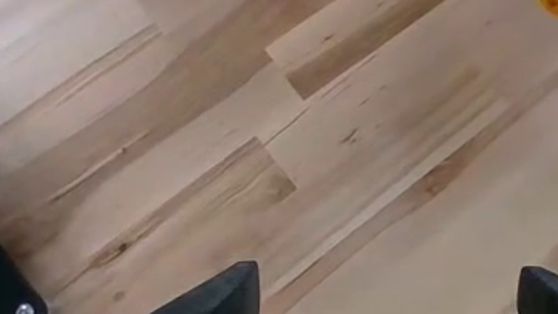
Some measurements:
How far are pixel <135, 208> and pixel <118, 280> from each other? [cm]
4.6 centimeters
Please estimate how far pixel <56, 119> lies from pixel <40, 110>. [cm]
1.1 centimeters
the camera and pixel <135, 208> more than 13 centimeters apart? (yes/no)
Yes
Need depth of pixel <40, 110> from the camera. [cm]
33.9 centimeters
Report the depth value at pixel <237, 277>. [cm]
9.7 centimeters
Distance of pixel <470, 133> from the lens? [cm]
33.3 centimeters
